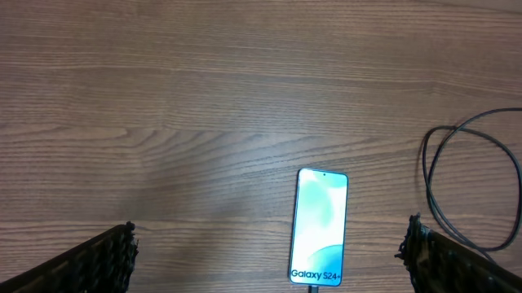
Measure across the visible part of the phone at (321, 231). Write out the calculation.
Physical size ≈ 7.8 cm
Endpoints: (291, 229), (345, 233)
Size in pixels = √((345 − 291)² + (233 − 229)²) = 54 px
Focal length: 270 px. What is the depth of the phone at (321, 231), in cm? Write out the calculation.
Distance = focal length × physical size / size in pixels = 270 × 7.8 / 54 = 39.0 cm
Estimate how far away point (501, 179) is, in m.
0.441
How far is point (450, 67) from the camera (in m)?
0.461
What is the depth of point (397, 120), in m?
0.428
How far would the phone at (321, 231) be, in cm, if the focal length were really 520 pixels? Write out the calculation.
Distance = focal length × physical size / size in pixels = 520 × 7.8 / 54 = 75.1 cm
